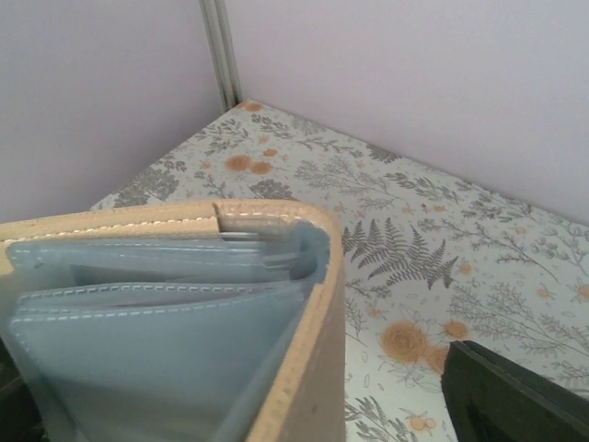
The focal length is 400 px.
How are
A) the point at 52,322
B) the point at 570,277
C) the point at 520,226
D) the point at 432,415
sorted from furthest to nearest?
the point at 520,226, the point at 570,277, the point at 432,415, the point at 52,322

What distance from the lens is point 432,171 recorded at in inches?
23.01

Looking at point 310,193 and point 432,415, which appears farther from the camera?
point 310,193

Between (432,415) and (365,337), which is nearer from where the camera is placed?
(432,415)

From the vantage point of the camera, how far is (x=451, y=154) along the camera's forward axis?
56.4cm

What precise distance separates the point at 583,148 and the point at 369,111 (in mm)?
266

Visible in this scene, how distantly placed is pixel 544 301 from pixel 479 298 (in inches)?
2.52

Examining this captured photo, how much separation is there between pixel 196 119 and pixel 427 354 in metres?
0.561

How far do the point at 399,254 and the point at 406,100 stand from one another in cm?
21.7

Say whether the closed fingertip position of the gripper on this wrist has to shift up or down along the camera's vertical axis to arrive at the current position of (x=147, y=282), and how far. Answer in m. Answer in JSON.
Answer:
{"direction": "up", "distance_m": 0.022}

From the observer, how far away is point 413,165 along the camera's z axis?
1.959 feet

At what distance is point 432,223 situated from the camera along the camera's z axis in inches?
20.46

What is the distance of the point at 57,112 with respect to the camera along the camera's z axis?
52.2 centimetres

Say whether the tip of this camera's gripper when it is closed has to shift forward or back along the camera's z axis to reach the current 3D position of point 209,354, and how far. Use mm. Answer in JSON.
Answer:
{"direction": "back", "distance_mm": 22}

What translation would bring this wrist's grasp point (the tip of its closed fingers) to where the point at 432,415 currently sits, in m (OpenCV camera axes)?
(0.131, 0.142, 0.273)

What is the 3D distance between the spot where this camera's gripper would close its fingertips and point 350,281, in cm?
38.2

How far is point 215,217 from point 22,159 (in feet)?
1.855

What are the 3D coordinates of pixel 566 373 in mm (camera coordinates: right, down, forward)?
(252, 142, 389)

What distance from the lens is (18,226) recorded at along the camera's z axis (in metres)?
0.078

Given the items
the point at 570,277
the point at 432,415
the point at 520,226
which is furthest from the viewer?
the point at 520,226

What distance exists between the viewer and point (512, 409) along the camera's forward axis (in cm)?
7.3

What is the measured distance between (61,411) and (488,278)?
46.6 cm

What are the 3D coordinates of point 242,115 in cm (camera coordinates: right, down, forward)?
(-9.7, -19.3, 72.0)

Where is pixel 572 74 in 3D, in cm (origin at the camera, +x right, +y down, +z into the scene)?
(27.6, -14.6, 41.9)

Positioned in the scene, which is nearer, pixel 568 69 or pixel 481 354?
pixel 481 354

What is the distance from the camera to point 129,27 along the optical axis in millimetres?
555

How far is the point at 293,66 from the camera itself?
2.107 feet
